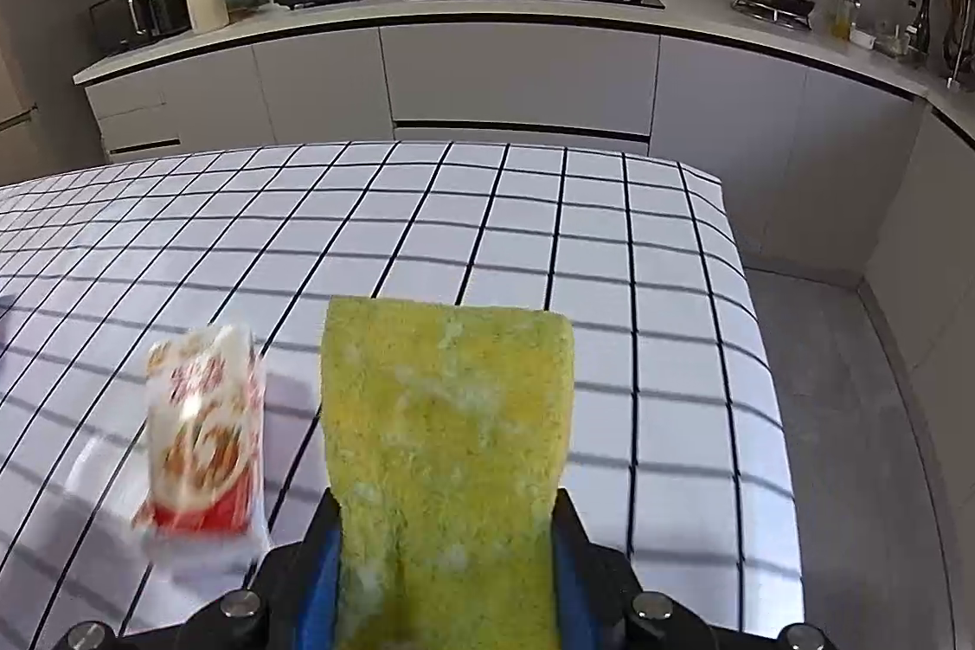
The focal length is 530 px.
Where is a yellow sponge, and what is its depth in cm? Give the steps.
Position in the image: (448, 479)
Edge pixels: (341, 513), (551, 512)
Size in pixels = sqrt((551 - 341)^2 + (513 - 512)^2) = 210 px
Physical size: about 4.3 cm
Depth = focal length * physical size / size in pixels = 530 * 4.3 / 210 = 10.9 cm
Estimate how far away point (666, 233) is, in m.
0.303
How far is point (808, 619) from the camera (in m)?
0.830
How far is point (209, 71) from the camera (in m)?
1.417
